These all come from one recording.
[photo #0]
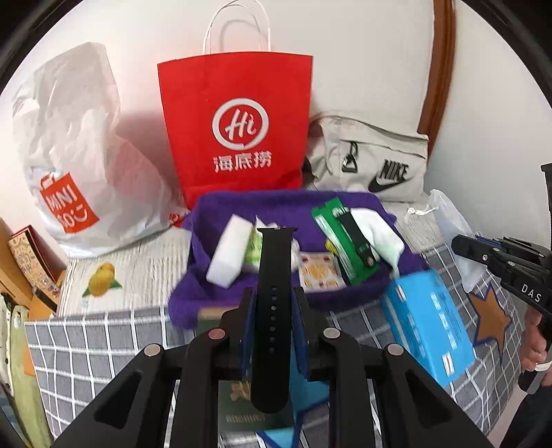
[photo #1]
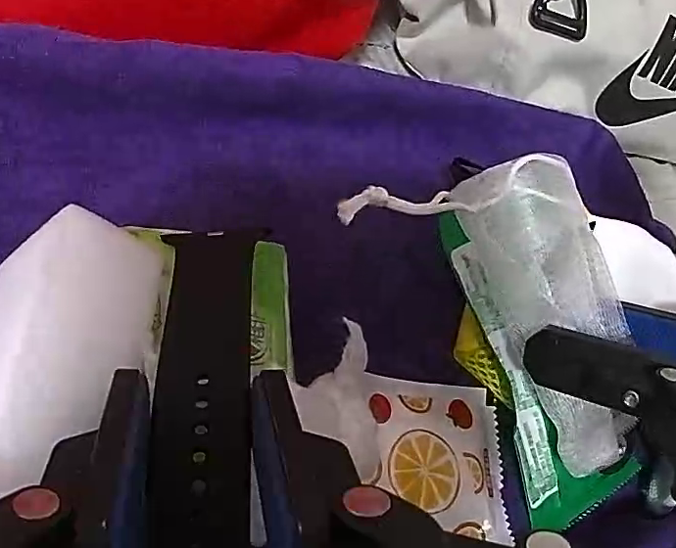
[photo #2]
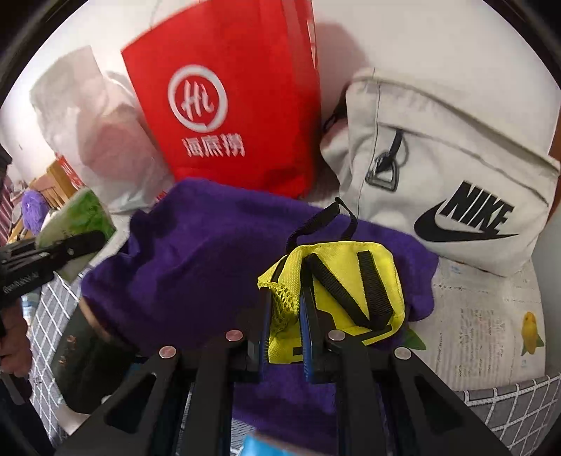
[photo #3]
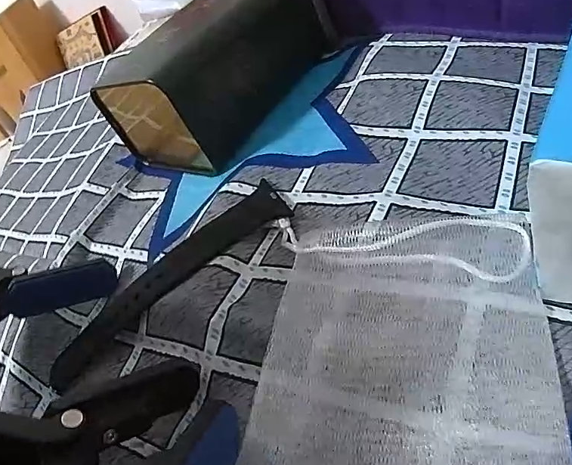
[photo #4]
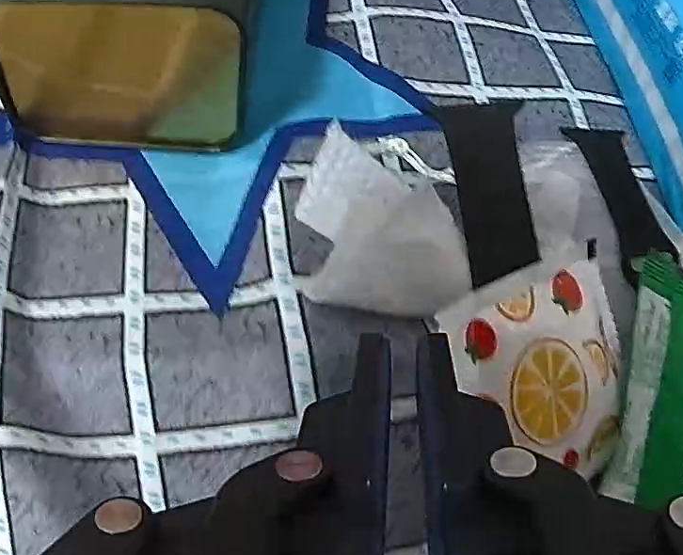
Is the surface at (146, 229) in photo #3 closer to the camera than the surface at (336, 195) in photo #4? No
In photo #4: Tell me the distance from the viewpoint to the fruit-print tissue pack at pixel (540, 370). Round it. Around 0.14m
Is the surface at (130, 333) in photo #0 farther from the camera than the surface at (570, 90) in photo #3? Yes
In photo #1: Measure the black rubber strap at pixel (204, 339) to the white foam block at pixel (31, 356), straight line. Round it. Around 0.04m
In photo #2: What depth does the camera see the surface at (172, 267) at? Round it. Around 0.24m
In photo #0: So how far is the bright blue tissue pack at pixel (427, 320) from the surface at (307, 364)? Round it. Around 0.21m
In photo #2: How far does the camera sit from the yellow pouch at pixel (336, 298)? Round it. Around 0.13m
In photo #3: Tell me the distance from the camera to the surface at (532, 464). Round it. Around 0.09m
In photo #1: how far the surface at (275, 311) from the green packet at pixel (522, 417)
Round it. Around 0.10m
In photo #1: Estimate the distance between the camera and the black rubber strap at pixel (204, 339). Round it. Around 0.13m
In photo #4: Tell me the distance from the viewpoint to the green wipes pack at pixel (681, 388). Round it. Around 0.16m
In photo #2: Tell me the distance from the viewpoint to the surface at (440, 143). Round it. Around 0.15m
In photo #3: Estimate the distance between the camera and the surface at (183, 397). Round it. Around 0.15m
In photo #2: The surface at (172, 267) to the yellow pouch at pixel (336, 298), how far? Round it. Around 0.20m
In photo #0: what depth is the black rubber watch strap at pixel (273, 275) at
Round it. Around 0.13m
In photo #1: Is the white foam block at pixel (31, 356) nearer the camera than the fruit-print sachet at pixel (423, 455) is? Yes
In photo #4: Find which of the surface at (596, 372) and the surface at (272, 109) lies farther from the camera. The surface at (272, 109)
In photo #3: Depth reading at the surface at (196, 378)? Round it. Around 0.15m
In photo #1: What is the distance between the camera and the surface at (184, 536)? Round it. Around 0.11m
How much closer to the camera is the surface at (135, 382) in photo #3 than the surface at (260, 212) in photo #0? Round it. 0.23m
